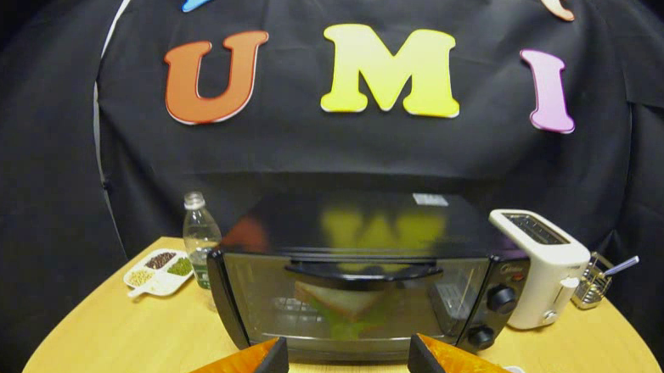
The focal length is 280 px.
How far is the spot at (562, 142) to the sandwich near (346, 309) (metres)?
0.765 metres.
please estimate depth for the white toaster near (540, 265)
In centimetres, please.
26.5 centimetres.
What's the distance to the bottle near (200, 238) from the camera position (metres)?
0.350 metres.
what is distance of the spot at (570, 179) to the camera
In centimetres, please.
57.1 centimetres.
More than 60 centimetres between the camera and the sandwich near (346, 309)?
No.
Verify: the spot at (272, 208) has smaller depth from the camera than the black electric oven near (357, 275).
No.
